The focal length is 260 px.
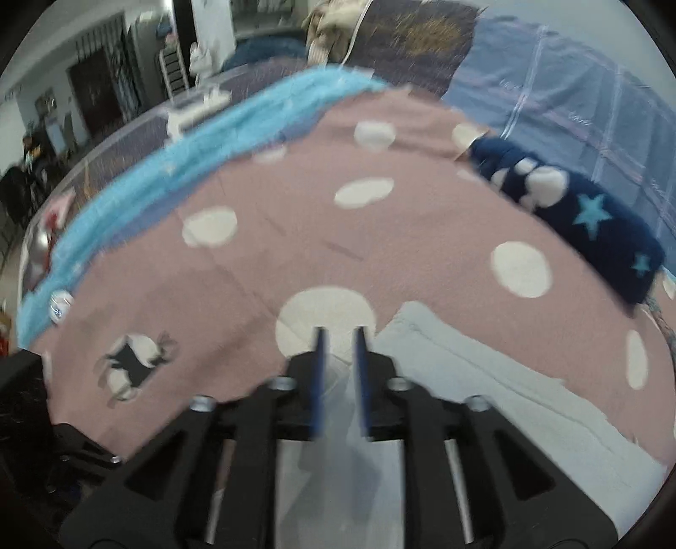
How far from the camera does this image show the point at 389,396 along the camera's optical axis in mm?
75

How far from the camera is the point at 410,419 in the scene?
2.41 inches

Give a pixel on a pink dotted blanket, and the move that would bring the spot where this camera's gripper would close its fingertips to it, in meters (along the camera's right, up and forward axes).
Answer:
[296,220], offset (-0.047, 0.088, 0.146)

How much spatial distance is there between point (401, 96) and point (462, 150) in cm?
17.7

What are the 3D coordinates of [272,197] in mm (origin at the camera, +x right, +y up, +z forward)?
(-82, 87, 308)

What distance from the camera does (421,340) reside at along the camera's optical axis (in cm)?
16.6

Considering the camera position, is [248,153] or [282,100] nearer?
[248,153]

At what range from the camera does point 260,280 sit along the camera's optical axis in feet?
0.705

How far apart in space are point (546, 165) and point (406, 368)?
0.336m

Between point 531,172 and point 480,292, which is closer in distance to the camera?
point 480,292

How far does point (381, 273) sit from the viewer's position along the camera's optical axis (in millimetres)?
208

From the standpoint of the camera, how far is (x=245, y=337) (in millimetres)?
177

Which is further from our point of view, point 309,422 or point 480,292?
point 480,292

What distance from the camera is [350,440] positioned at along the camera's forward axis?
0.423ft

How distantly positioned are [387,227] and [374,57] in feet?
3.040

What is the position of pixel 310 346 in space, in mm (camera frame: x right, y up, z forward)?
(-19, -54, 170)

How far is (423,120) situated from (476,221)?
0.297m

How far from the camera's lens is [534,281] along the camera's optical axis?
0.191m
